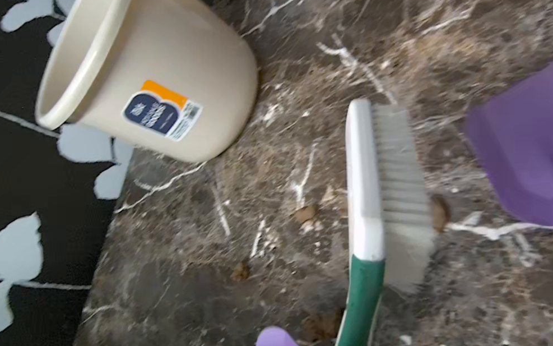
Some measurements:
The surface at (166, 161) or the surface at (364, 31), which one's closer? The surface at (364, 31).
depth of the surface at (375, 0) About 39 cm.
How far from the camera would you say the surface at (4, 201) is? About 68 cm.
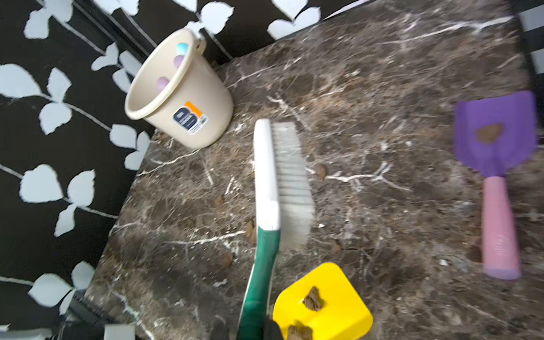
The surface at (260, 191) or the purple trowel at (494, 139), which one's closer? The surface at (260, 191).
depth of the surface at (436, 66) About 43 cm.
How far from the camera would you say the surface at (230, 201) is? About 51 cm.
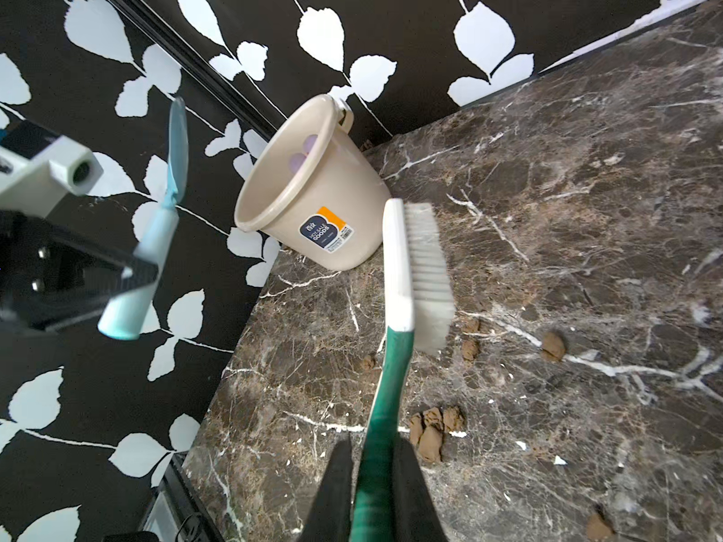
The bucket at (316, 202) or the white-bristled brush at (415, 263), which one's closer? The white-bristled brush.
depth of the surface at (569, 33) About 41 cm.
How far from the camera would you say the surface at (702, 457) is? About 18 cm.
